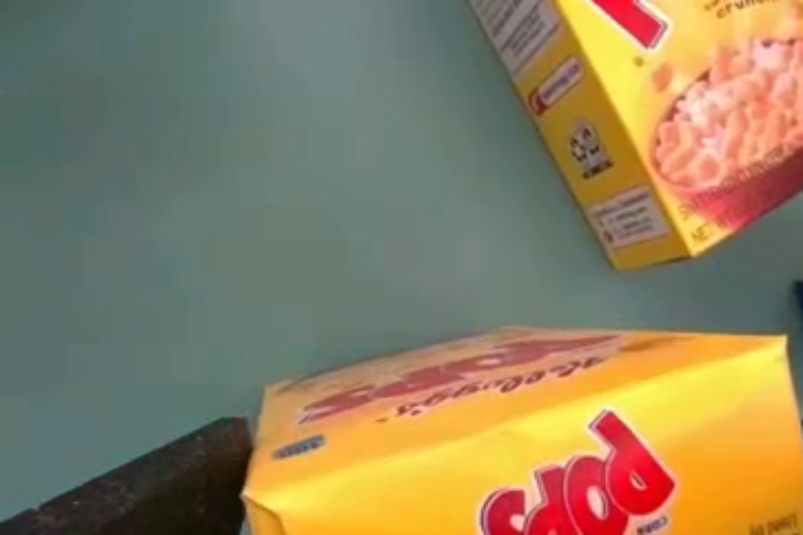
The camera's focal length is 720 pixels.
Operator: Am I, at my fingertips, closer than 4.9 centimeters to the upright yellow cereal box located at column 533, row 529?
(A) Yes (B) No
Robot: (A)
